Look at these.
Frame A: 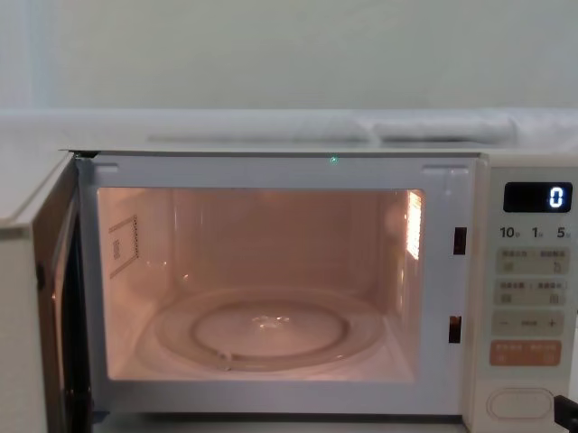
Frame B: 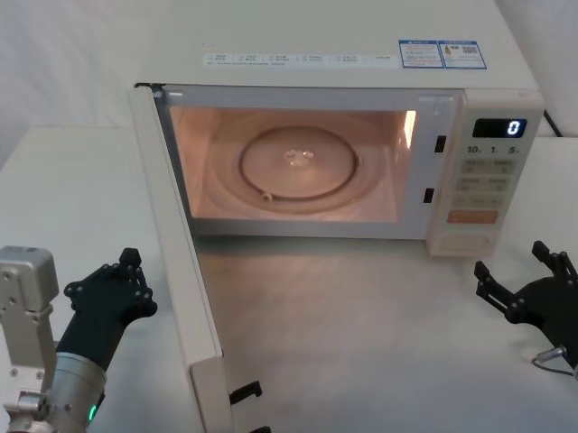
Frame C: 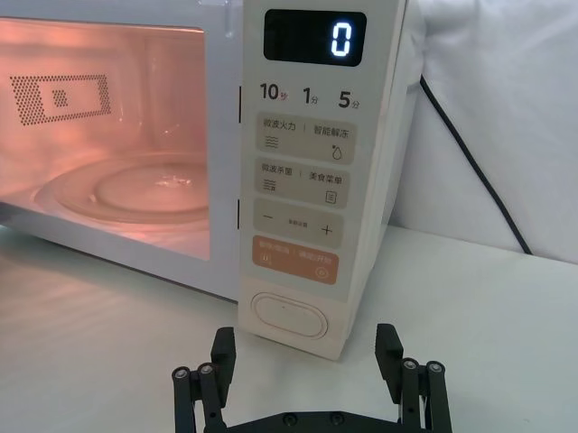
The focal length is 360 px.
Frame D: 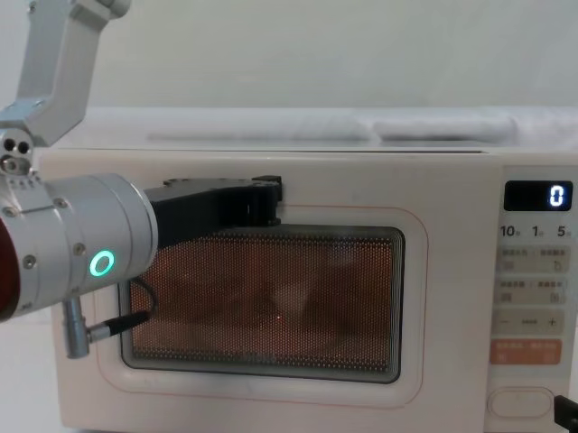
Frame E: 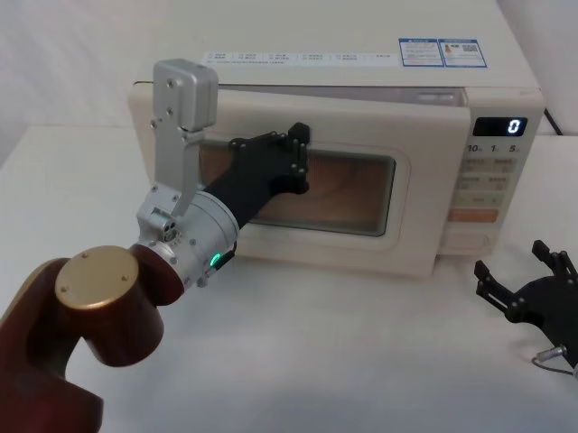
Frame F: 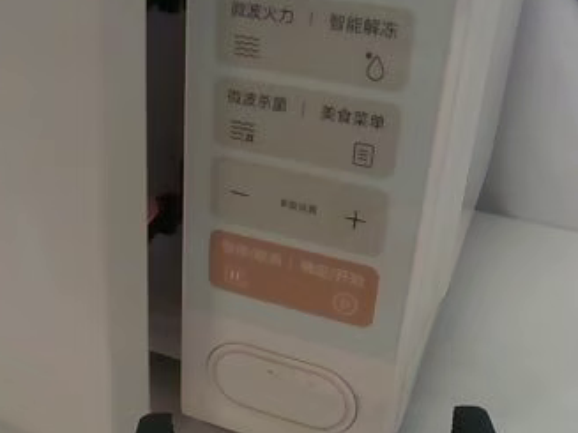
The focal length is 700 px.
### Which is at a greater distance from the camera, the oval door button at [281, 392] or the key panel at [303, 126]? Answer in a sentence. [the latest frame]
The oval door button is more distant.

